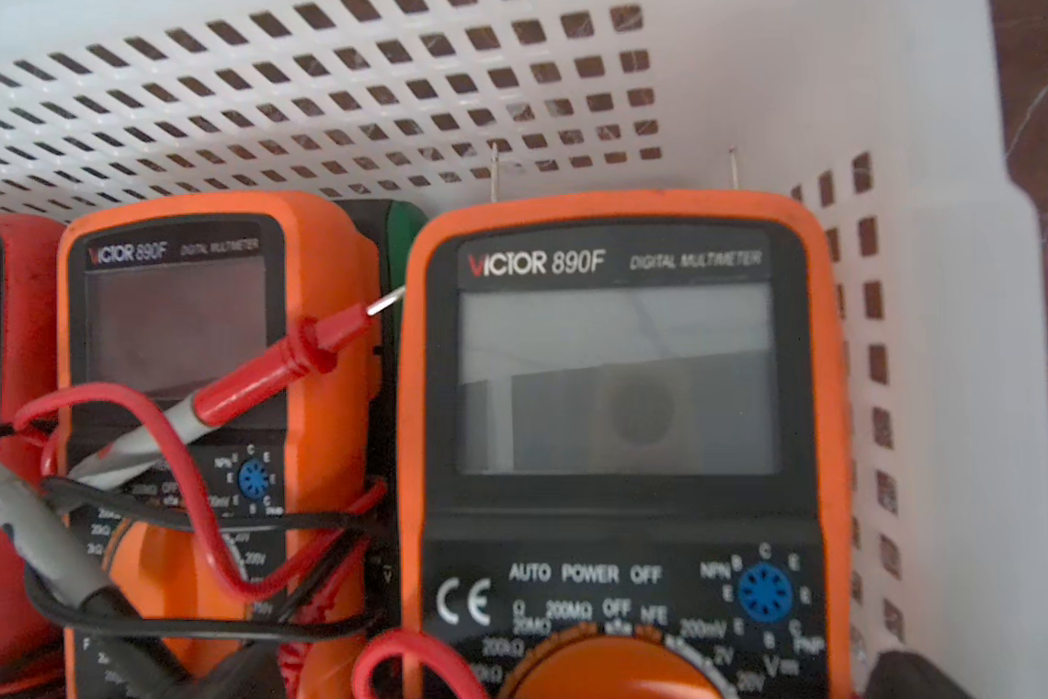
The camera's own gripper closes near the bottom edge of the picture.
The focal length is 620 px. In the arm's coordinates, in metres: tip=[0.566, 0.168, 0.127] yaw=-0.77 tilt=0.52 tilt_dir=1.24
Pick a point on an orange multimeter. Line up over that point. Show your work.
Orange multimeter: pixel (622, 378)
Spot straight below the gripper: (582, 652)
Offset right in the image ~ 0.004 m
Offset up in the image ~ 0.042 m
Image right, in the arm's axes = (cos(yaw), sin(yaw)) = (cos(-0.77), sin(-0.77)) = (0.718, -0.696)
Image up, in the arm's axes = (-sin(yaw), cos(yaw)) = (0.696, 0.718)
Move = offset right * image right + offset up * image up = 0.004 * (0.718, -0.696) + 0.042 * (0.696, 0.718) = (0.032, 0.027) m
New position = tip + move = (0.566, 0.168) + (0.032, 0.027) = (0.598, 0.195) m
Length of the move = sqrt(0.032**2 + 0.027**2) = 0.042 m
Lined up before the move (within 0.02 m)? 0.042 >= 0.02, so no
